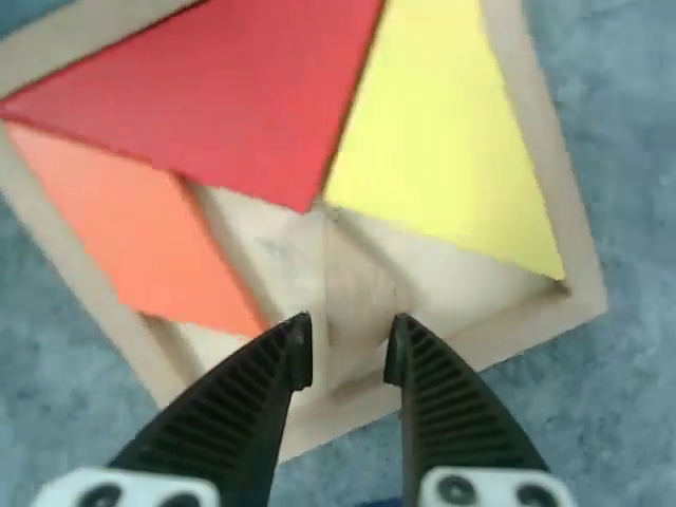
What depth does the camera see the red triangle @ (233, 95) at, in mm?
Its depth is about 101 mm.
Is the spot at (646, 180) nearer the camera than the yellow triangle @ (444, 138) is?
no
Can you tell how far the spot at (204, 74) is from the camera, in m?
The camera is 0.099 m from the spot at (204, 74).
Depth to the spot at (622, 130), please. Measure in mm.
125 mm or so.
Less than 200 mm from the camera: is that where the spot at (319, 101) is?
yes
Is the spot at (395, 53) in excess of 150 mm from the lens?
no
